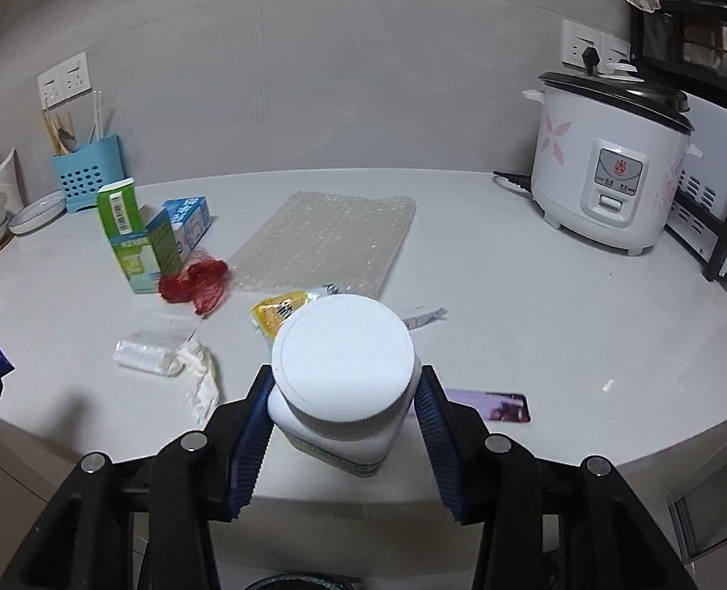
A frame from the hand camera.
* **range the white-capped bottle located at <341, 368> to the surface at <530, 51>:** 63.5 centimeters
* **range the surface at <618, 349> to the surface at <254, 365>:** 31.8 centimeters
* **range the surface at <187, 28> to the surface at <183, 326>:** 51.9 centimeters
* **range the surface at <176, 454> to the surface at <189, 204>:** 41.4 centimeters
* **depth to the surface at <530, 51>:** 44.7 centimeters
